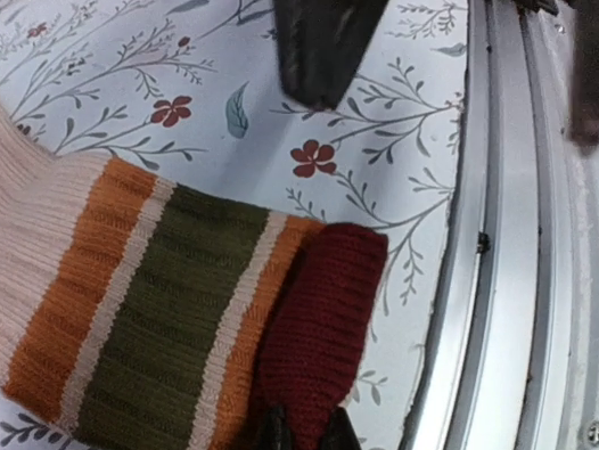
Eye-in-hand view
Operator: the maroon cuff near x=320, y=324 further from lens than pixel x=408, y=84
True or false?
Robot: false
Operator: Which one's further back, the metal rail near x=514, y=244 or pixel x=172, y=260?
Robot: the metal rail near x=514, y=244
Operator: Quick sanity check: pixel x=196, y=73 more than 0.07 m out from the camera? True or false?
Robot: true
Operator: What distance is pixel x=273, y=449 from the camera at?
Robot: Estimated at 71 mm.
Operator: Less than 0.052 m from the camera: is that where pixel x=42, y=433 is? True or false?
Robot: false
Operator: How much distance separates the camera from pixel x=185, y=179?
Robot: Approximately 137 mm.
